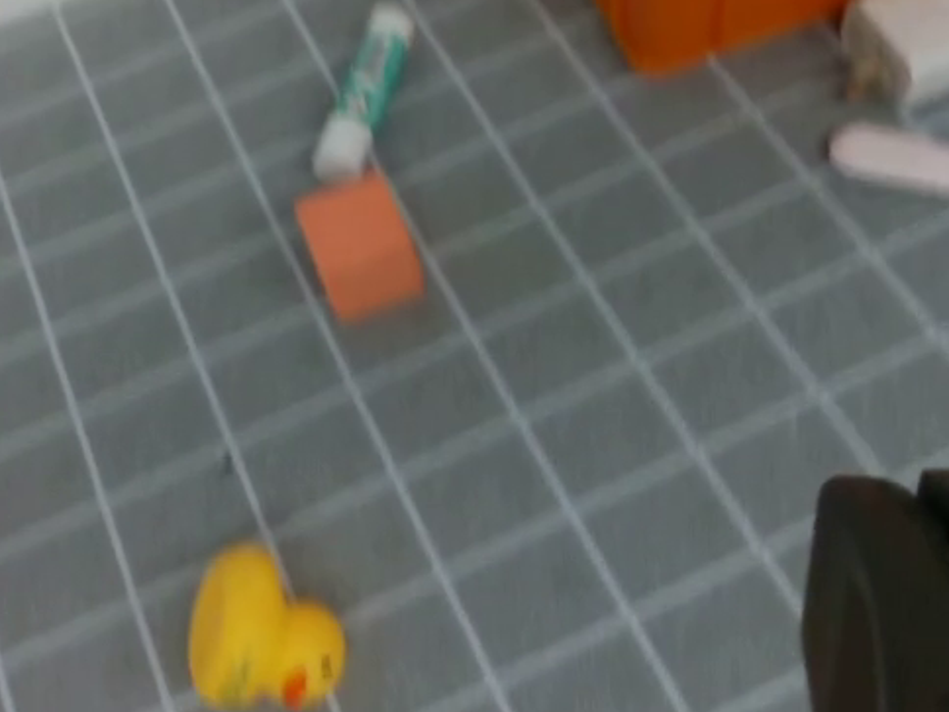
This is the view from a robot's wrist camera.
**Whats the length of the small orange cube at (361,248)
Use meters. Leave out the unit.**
0.05

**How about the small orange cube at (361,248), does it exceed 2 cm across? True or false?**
True.

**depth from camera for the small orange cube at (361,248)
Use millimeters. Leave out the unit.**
437

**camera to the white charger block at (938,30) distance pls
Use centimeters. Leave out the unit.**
47

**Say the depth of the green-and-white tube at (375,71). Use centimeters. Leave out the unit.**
51

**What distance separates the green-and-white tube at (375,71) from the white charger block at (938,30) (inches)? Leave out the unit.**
9

